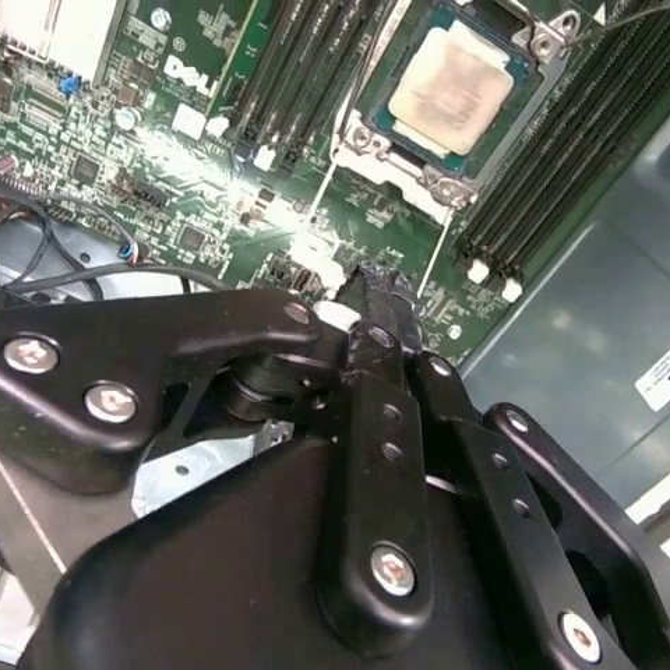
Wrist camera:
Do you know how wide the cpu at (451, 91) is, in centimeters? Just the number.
4.3
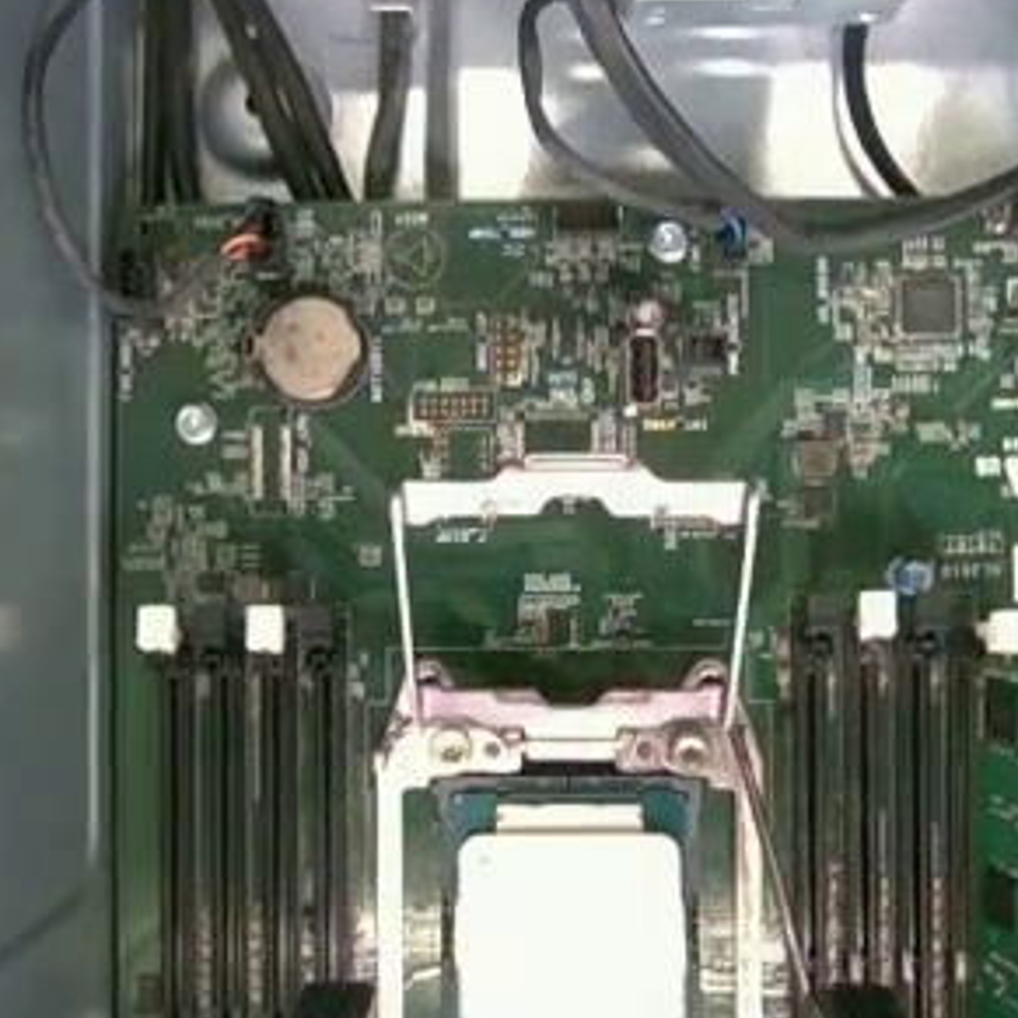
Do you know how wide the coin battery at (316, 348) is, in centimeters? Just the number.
2.2
